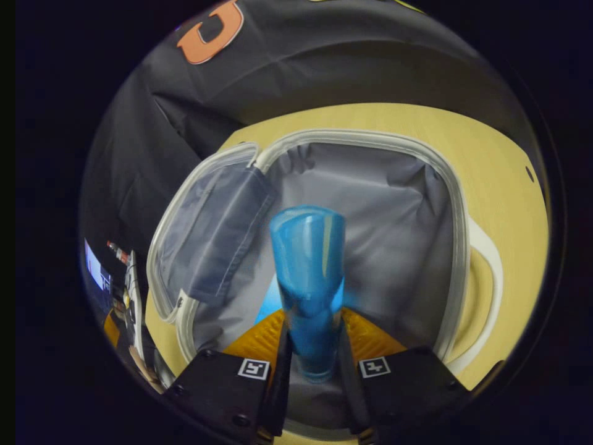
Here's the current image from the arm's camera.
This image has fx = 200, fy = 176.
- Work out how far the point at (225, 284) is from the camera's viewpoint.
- 0.181 m
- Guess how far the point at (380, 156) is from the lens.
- 0.175 m
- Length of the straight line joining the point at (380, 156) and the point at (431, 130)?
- 0.193 m
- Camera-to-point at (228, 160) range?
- 0.320 m
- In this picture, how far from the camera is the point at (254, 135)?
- 0.509 m
